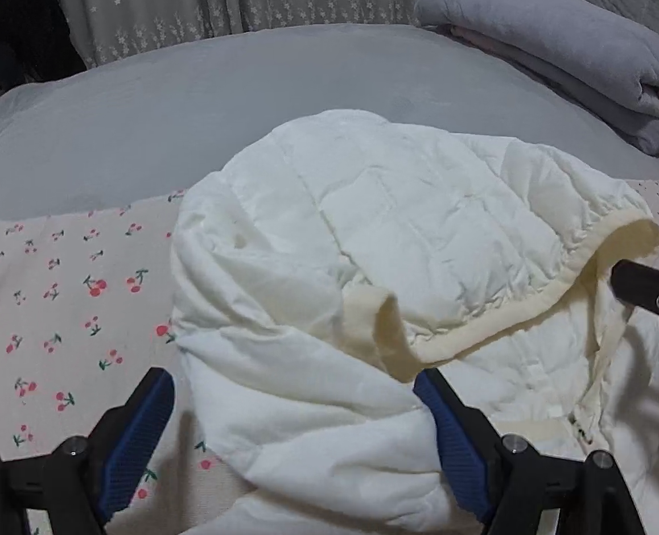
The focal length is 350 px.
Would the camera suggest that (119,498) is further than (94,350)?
No

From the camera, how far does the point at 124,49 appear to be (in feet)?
4.611

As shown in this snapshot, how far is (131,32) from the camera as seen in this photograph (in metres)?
1.354

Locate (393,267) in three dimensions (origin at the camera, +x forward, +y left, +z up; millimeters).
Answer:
(135, -25, 0)

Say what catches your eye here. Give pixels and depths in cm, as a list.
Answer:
- bed [193,110]: 36.1 cm
- white quilted jacket [364,275]: 13.2 cm

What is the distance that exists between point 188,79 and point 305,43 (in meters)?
0.293

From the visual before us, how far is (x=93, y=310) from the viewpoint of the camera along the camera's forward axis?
15.8cm

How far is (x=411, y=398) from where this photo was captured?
10.0 cm

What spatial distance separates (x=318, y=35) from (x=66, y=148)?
62.6 centimetres

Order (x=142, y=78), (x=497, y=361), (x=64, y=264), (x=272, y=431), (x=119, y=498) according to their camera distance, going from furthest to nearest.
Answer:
(x=142, y=78) → (x=64, y=264) → (x=497, y=361) → (x=272, y=431) → (x=119, y=498)

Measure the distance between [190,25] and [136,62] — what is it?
1.165m

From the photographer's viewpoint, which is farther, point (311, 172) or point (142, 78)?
point (142, 78)

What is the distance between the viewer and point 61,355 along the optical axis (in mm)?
137

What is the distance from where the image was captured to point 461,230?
0.148 metres

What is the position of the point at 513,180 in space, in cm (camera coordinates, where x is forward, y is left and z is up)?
(17.2, -10.3, 4.9)

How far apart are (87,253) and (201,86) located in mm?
351

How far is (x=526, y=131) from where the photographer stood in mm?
349

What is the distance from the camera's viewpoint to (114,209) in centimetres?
21.5
